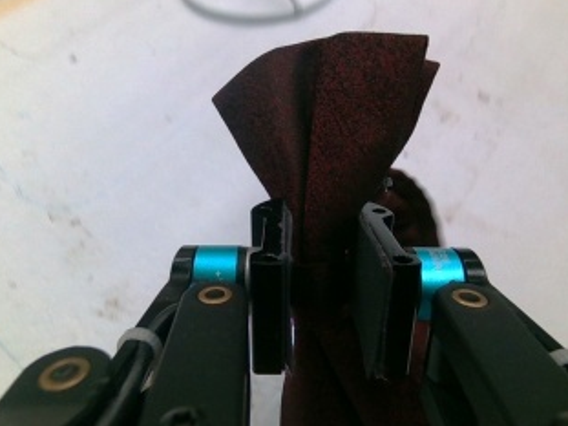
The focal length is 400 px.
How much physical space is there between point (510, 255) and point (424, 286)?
0.14 m

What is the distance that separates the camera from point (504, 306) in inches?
2.68

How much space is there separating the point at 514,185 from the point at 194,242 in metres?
0.18

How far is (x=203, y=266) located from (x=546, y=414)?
0.208ft

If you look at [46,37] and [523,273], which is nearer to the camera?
[523,273]

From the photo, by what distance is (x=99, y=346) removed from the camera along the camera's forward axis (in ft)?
0.58

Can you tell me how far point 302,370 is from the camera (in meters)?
0.09

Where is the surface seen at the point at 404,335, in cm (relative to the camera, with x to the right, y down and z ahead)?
(2.4, 2.4, 7.9)

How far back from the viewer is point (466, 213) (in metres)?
0.21

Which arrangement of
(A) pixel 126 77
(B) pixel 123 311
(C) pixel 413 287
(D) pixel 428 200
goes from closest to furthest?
(C) pixel 413 287 → (B) pixel 123 311 → (D) pixel 428 200 → (A) pixel 126 77

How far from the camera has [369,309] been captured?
8.4cm

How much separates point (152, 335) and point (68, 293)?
148 millimetres

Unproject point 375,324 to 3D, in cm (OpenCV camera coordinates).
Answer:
(1.9, 2.3, 8.1)

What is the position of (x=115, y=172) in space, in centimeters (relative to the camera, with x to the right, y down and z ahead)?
(-9.7, -2.3, 22.8)

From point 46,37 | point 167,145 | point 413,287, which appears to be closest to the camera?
point 413,287

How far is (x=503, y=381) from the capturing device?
0.05 m

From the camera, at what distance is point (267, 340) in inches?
3.17

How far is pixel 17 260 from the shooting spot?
199 millimetres

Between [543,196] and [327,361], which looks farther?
[543,196]

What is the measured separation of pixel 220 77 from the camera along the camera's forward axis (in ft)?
0.89

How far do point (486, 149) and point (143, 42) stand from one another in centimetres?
24.7

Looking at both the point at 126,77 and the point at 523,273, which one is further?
the point at 126,77

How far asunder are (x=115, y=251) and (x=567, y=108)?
0.923ft
